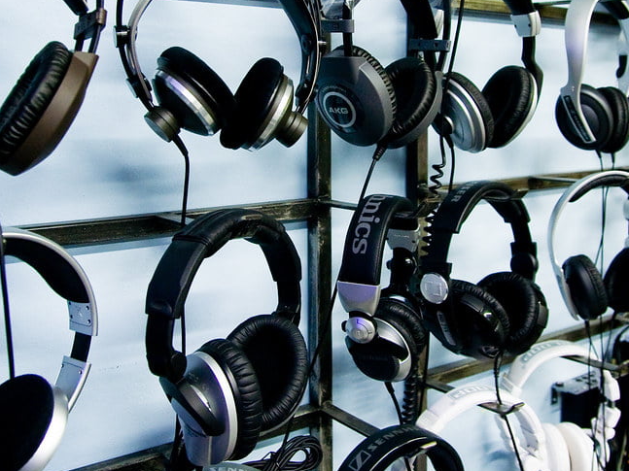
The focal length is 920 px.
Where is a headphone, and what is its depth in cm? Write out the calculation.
Position in the image: (235, 360)
Opposite edges: (227, 210), (227, 458)
Apparent size = 458 − 210 = 248 px
Actual size ≈ 20.5 cm
Distance = focal length × actual size / apparent size = 920 × 20.5 / 248 = 76.0 cm
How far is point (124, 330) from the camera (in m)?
0.933
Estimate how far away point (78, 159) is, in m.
0.890
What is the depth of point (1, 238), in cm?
70.2
